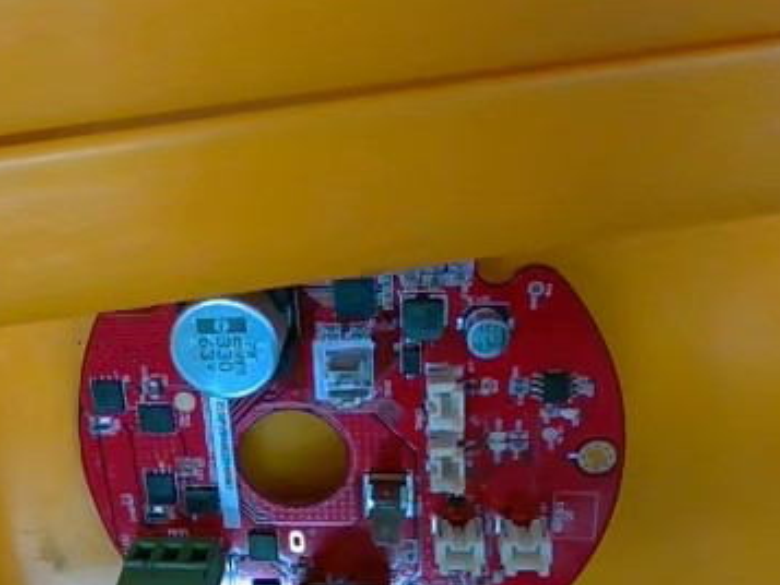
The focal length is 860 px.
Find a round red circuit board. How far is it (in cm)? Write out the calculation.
Position in the image: (501, 466)
Endpoints: (110, 535), (623, 460)
Apparent span = √((623 − 110)² + (535 − 460)²) = 518 px
True span ≈ 9.0 cm
Depth = focal length × true span / apparent span = 860 × 9.0 / 518 = 14.9 cm
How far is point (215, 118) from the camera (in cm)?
7.0
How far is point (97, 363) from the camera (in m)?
0.14
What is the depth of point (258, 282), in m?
0.07
